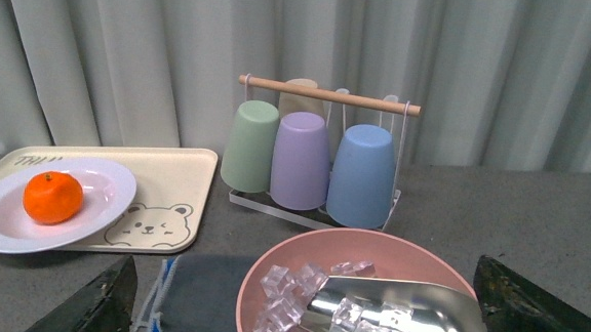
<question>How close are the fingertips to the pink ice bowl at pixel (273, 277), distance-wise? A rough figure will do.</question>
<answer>29 centimeters</answer>
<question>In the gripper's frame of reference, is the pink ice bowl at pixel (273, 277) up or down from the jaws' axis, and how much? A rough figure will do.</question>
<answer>20 centimeters down</answer>
